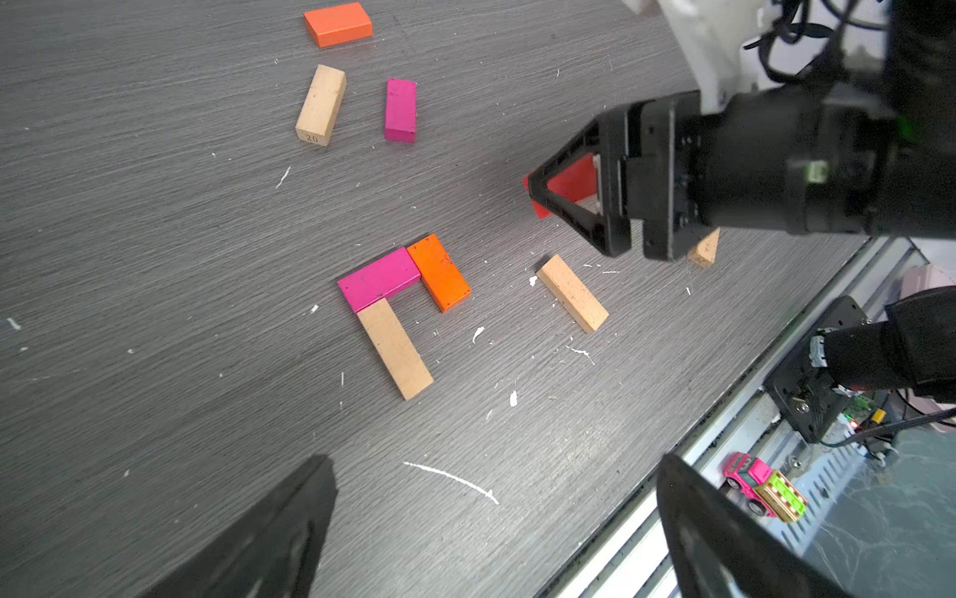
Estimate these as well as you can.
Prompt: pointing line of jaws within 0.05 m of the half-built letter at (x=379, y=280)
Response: no

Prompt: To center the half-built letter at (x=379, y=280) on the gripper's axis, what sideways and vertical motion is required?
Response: left 0.087 m; down 0.030 m

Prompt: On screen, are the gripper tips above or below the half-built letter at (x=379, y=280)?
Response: below

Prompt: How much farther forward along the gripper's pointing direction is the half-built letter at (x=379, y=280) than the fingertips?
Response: ~0.183 m

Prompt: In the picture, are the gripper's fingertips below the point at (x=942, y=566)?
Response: no

